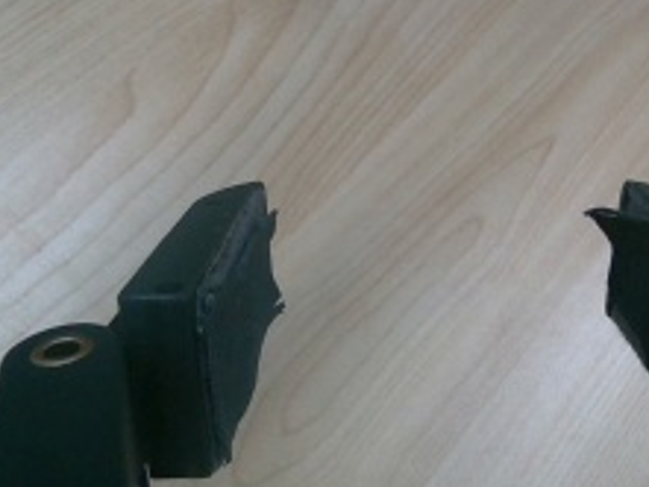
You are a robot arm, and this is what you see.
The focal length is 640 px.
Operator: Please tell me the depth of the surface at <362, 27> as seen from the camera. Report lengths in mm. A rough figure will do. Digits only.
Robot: 259
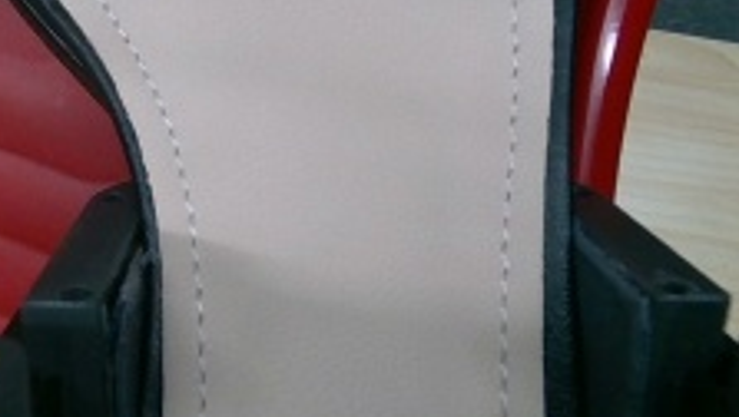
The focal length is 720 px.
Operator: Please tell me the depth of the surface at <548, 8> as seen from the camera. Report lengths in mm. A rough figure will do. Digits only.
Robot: 74
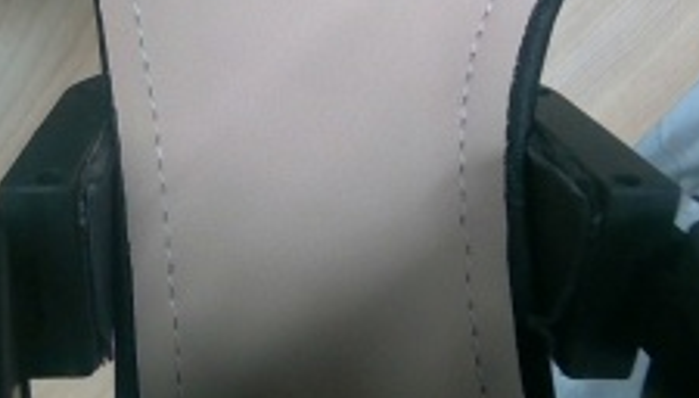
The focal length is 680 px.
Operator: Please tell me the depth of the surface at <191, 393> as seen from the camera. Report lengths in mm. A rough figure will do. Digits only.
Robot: 90
